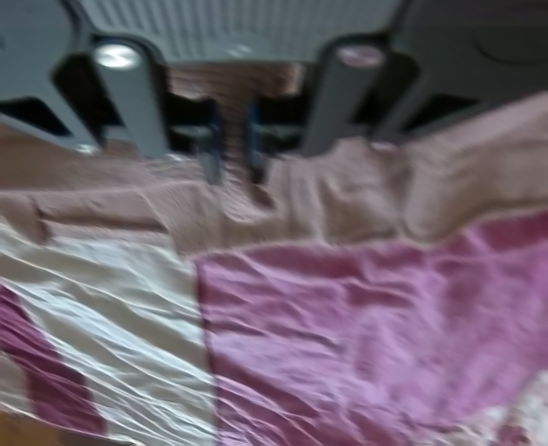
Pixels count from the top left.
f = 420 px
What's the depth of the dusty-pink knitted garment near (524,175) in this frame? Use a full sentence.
Looking through the camera, the dusty-pink knitted garment near (524,175) is about 21.5 centimetres away.
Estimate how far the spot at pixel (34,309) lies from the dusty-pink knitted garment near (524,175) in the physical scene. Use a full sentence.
A straight line from the dusty-pink knitted garment near (524,175) to the spot at pixel (34,309) would be 58.5 centimetres long.
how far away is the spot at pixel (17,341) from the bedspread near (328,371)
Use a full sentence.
From the bedspread near (328,371) to the spot at pixel (17,341) it is 55.4 centimetres.
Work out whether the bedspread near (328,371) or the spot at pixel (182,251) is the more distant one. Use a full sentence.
For the bedspread near (328,371) versus the spot at pixel (182,251), the deeper object is the bedspread near (328,371).
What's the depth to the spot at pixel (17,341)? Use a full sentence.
The depth at the spot at pixel (17,341) is 63.2 centimetres.
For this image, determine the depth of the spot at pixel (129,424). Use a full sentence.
The spot at pixel (129,424) appears at a camera distance of 80.4 centimetres.
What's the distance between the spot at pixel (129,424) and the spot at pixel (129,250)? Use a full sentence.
The distance of the spot at pixel (129,424) from the spot at pixel (129,250) is about 63.3 centimetres.
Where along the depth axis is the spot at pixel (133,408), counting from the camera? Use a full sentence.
Measured from the camera, the spot at pixel (133,408) is 74.5 centimetres away.
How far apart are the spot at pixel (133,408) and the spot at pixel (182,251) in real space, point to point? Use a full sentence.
The direct distance between the spot at pixel (133,408) and the spot at pixel (182,251) works out to 58.5 centimetres.
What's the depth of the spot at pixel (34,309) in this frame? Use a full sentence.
The distance between the camera and the spot at pixel (34,309) comes out to 50.7 centimetres.
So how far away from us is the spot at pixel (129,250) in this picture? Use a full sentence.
Seen from the camera, the spot at pixel (129,250) lies at a depth of 36.6 centimetres.
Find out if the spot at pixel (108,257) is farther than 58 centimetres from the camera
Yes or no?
no
